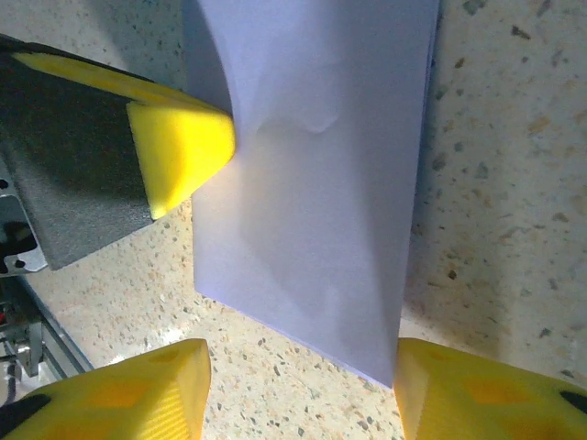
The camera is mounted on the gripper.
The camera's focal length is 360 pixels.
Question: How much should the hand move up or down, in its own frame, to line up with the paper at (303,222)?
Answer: Up: 2.3 cm.

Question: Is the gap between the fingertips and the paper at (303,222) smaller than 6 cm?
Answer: Yes.

